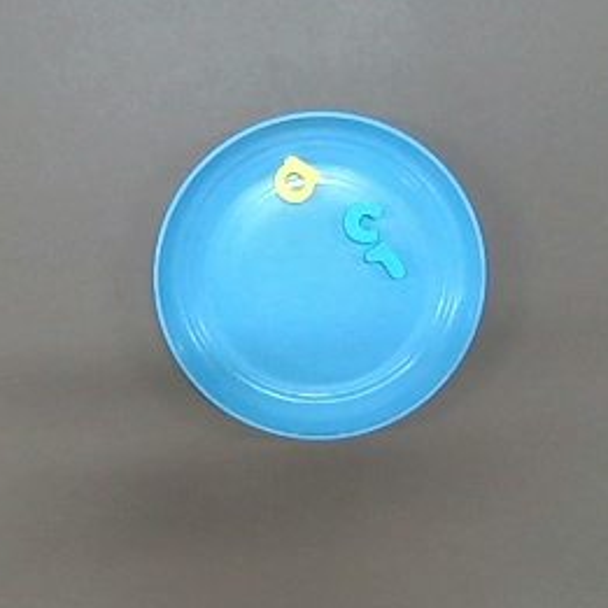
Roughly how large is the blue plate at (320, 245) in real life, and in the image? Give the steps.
Real size ≈ 19.7 cm
Opposite edges: (203, 392), (437, 158)
Apparent size = sqrt((437 - 203)^2 + (392 - 158)^2) = 331 px
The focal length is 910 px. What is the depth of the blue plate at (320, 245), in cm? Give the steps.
Distance from the camera = focal length * real size / apparent size = 910 * 19.7 / 331 = 54.2 cm
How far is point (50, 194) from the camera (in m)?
0.560
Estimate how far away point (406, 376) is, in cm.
55.5
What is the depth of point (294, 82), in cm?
54.3
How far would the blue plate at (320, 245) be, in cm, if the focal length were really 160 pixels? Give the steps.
Distance from the camera = focal length * real size / apparent size = 160 * 19.7 / 331 = 9.5 cm
